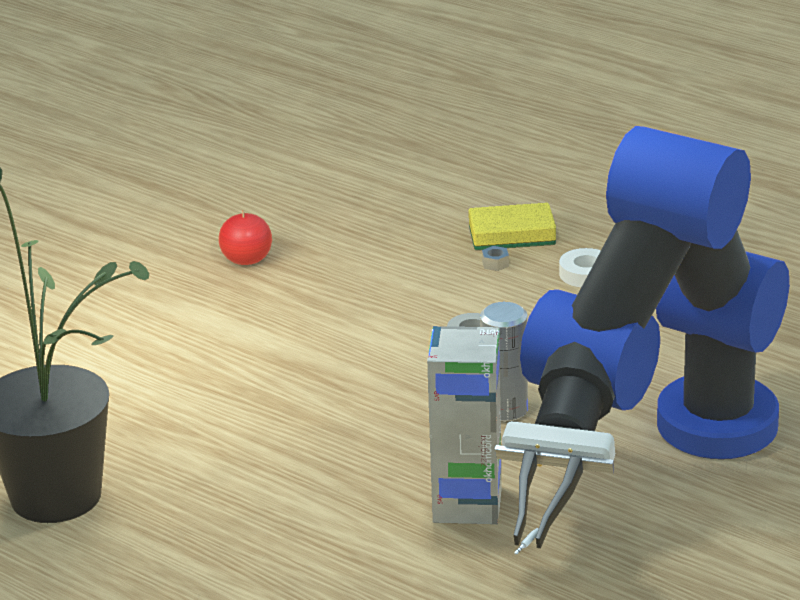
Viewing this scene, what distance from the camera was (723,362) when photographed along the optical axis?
2563mm

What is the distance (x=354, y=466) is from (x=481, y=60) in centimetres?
108.3

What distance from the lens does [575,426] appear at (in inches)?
93.17

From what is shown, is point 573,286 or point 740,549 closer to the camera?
point 740,549

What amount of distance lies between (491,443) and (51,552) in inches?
19.06

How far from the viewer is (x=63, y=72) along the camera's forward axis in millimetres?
3544

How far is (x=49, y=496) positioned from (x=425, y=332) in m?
0.560

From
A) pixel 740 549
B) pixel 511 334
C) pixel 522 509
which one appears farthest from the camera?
pixel 511 334

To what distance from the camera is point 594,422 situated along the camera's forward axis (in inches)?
93.84

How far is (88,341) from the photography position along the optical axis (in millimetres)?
2863

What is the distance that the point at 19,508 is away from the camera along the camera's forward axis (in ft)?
8.335

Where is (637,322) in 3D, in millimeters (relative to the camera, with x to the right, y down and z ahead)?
(246, 23, 2419)

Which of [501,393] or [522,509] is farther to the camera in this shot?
[501,393]

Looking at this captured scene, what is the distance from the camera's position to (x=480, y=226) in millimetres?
3025

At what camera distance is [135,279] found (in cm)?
299.1

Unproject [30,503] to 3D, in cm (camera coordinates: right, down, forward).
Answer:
(-39.9, 22.0, 252.3)

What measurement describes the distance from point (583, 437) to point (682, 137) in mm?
320
